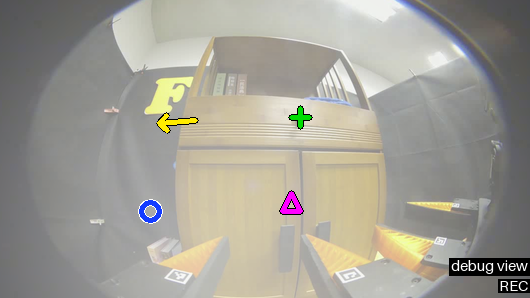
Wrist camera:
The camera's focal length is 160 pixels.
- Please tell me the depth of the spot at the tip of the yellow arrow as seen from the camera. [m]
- 0.706 meters
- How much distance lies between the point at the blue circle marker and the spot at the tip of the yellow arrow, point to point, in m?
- 0.516 meters
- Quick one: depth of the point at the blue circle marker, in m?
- 0.567 meters
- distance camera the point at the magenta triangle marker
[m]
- 0.319 meters
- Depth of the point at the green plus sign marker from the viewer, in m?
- 0.353 meters
